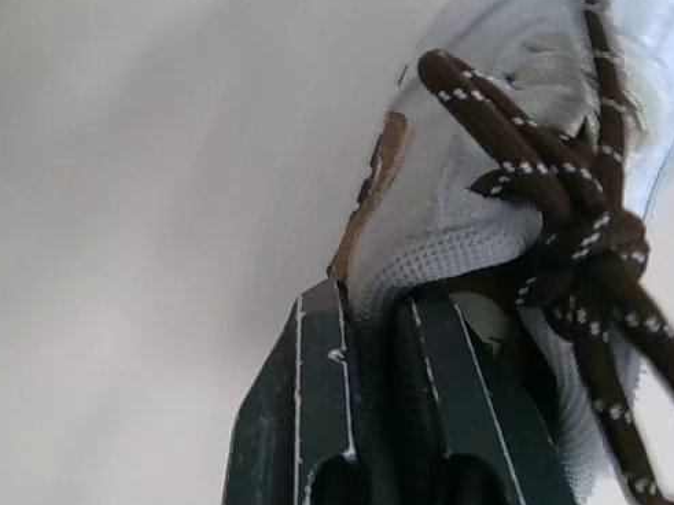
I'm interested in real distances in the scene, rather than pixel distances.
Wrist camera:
Measured point to point, pixel 537,85 and pixel 615,73 are 1.3 cm apart.
From pixel 601,58 to pixel 214,253 it is 11.0 cm.
Looking through the camera, pixel 615,73 is about 9.1 cm away.
Measured from the camera, pixel 120,286 is 14.6 cm away.
The distance from the camera to pixel 601,58 is 9.2 cm.
In this image, the depth of pixel 537,85 is roughly 9.2 cm.
Out of pixel 214,253 and pixel 549,10, the one further from the camera is pixel 214,253.
Seen from the camera, pixel 212,14 lies at a depth of 16.0 cm.
